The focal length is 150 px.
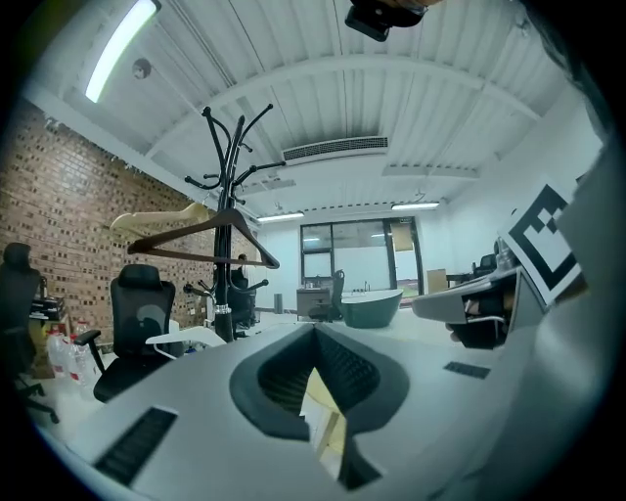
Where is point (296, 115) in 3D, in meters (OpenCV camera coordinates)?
(-0.287, -1.886, 1.769)

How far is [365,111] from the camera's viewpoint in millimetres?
1678

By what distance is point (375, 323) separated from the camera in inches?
117.51

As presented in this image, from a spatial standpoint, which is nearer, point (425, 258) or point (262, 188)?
point (262, 188)

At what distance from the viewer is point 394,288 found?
14.965ft

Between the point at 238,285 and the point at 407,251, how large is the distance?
521.5cm

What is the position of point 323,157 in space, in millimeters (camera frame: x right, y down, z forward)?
(115, -1425, 2229)

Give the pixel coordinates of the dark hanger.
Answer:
(201, 250)

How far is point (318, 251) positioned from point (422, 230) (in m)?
3.756

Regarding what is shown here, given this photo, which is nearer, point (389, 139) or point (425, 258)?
point (389, 139)

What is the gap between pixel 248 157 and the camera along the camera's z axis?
97.63 inches

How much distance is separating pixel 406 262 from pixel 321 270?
302.4 centimetres

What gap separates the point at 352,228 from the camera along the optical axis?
5293 millimetres

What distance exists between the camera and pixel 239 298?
270.9 centimetres

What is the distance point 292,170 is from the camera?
2.536m

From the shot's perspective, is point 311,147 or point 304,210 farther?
point 304,210

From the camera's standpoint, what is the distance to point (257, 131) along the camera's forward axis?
1.957 metres

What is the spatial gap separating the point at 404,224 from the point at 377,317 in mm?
3530

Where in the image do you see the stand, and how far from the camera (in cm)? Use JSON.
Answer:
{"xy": [227, 196], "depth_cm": 46.9}
